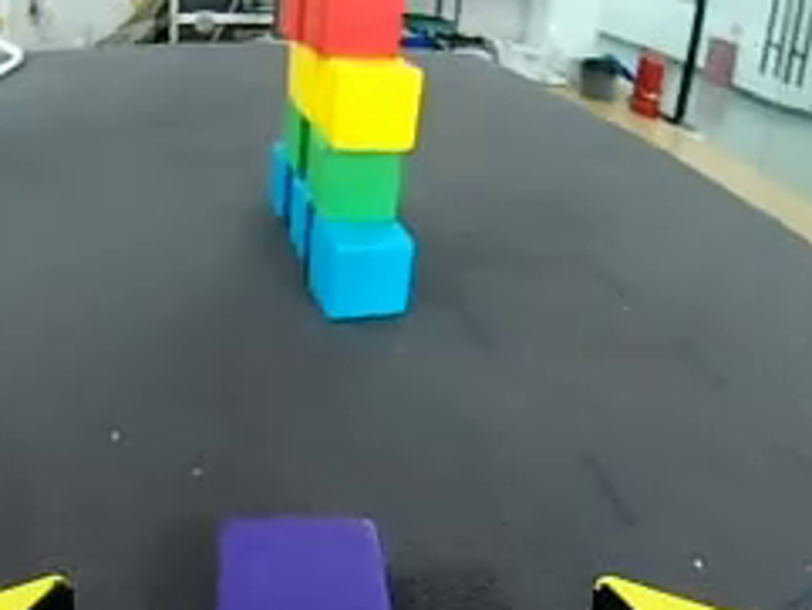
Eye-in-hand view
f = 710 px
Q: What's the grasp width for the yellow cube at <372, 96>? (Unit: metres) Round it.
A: It's about 0.03 m across.
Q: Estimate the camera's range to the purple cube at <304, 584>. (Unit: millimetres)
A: 119 mm.
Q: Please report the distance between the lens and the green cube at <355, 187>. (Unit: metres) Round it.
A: Approximately 0.25 m.
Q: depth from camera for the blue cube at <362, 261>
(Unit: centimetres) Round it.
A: Looks like 25 cm.
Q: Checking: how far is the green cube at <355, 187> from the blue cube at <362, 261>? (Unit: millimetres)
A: About 28 mm.
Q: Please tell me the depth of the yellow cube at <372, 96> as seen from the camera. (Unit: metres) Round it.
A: Its depth is about 0.23 m.
